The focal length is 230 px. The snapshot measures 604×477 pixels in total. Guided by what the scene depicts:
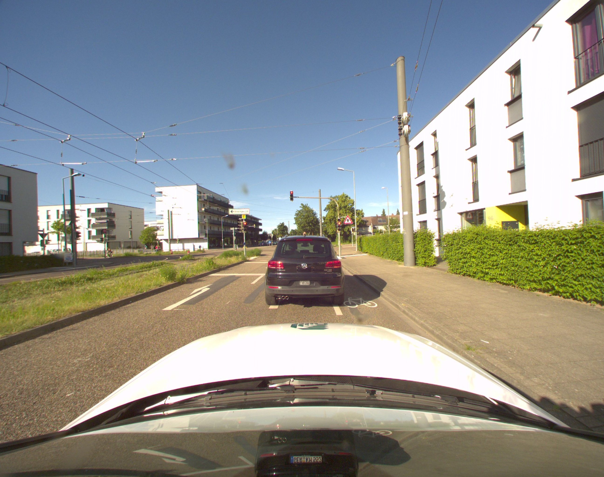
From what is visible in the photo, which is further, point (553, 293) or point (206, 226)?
point (206, 226)

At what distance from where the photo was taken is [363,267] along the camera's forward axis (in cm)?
1105

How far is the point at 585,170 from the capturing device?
7.18 meters

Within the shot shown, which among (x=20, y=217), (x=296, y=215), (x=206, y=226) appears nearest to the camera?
(x=20, y=217)

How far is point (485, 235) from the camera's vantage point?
6.55 metres

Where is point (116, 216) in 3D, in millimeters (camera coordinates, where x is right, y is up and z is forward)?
(-51801, 5527, 61692)

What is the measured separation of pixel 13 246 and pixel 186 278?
80.8ft

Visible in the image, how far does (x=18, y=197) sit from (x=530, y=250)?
35.4m

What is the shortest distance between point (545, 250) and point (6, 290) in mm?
16859

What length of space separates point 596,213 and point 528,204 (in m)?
1.85

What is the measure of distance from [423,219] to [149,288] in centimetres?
1680

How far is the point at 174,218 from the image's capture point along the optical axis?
56997 millimetres

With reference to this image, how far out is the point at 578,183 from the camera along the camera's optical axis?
7.19 meters

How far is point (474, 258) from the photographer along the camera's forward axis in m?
7.12

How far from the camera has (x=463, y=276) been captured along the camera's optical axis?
294 inches

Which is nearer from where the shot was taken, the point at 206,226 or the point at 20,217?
the point at 20,217

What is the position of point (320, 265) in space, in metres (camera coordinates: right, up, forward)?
(0.29, -0.59, 4.78)

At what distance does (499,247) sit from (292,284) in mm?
5701

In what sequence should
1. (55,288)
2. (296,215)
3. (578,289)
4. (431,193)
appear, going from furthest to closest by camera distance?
1. (296,215)
2. (431,193)
3. (55,288)
4. (578,289)

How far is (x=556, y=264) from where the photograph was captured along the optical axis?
15.6 feet

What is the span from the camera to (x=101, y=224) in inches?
2291

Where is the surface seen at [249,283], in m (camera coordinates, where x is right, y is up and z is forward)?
(-2.00, -1.62, 7.95)

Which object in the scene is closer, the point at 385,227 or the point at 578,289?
the point at 578,289
